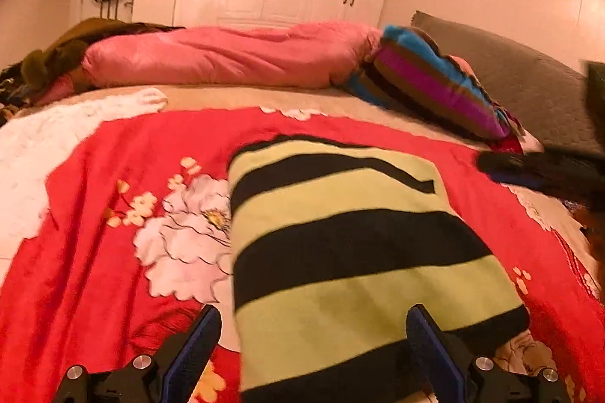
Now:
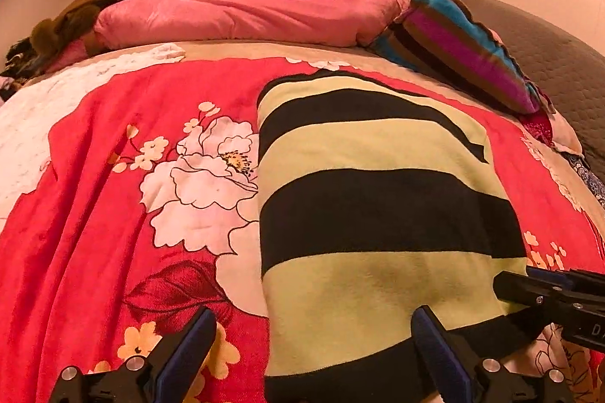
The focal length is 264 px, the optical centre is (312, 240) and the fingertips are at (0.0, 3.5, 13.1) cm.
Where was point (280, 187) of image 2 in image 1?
[250, 243]
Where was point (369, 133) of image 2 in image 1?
[326, 188]
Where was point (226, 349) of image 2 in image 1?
[214, 379]
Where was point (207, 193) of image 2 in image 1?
[192, 249]
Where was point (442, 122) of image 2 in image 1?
[385, 169]
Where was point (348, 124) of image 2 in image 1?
[306, 183]
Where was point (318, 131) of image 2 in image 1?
[280, 192]
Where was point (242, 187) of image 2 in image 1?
[222, 243]
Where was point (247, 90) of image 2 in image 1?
[224, 146]
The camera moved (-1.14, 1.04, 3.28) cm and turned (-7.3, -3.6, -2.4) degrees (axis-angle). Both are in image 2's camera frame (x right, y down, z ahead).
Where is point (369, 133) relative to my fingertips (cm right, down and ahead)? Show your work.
Match in image 1: (326, 188)
Lens distortion: too large to triangulate
Depth ≈ 12.8 cm
Right of the camera ≈ 3.0 cm
Down from the camera ≈ -5.6 cm
Offset = (right, down, depth) − fingertips = (3.0, -5.6, 12.8) − (0.0, 3.5, 13.1) = (3.0, -9.1, -0.3) cm
Between the fingers? no
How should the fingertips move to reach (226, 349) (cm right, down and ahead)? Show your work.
Match in image 1: (214, 379)
Lens distortion: too large to triangulate
Depth ≈ 11.7 cm
Right of the camera ≈ -4.2 cm
Down from the camera ≈ 5.4 cm
Offset = (right, down, depth) − fingertips = (-4.2, 5.4, 11.7) − (0.0, 3.5, 13.1) = (-4.2, 1.9, -1.4) cm
Between the fingers? maybe
